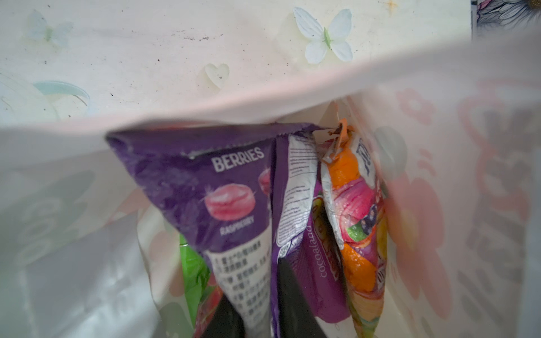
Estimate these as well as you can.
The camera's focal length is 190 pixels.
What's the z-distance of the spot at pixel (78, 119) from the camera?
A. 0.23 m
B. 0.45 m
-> A
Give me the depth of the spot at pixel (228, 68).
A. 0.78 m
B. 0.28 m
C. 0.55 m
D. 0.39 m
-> B
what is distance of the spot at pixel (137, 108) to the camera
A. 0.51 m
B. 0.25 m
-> B
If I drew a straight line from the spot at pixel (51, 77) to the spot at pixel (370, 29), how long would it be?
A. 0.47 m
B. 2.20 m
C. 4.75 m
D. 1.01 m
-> A
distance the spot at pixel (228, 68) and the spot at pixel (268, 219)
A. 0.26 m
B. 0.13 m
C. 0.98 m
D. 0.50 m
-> A
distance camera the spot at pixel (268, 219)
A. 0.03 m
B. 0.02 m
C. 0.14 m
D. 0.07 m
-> D
